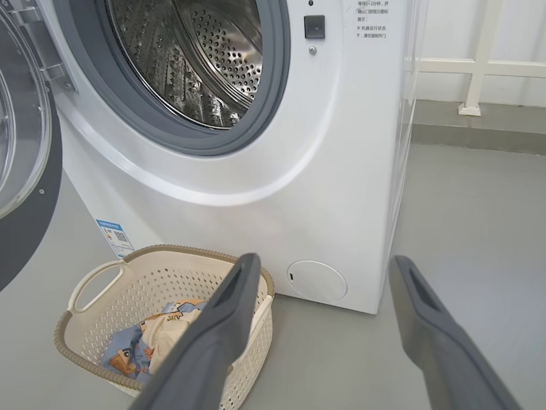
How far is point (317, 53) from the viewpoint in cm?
33.7

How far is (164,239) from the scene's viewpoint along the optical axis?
62.9cm

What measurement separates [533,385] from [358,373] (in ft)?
0.809

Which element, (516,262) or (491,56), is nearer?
(516,262)

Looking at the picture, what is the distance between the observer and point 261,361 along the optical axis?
0.473 meters

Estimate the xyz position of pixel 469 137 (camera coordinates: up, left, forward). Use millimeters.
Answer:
(213, -617, 970)

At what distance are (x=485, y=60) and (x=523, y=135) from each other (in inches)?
10.58

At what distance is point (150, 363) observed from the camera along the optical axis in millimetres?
494

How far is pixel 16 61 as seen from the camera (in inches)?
17.40

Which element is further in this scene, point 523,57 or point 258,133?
point 523,57

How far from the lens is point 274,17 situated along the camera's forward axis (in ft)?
1.102

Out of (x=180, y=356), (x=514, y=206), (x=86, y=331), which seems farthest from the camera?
(x=514, y=206)

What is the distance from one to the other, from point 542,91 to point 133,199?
124.4cm

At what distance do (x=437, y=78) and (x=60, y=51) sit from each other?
1.028 m

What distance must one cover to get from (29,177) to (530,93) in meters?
1.334

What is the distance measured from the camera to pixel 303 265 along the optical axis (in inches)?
20.50

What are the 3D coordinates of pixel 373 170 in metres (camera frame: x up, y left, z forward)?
(0.040, -0.116, 0.369)

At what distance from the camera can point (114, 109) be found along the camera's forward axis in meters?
0.504

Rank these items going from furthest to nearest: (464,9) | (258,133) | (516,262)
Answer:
(464,9)
(516,262)
(258,133)

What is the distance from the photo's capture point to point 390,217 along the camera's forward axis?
16.45 inches

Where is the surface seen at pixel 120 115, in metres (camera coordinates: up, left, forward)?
(0.131, 0.220, 0.506)

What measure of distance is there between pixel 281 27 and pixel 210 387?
0.352 meters

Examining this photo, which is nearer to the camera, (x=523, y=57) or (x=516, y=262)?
(x=516, y=262)
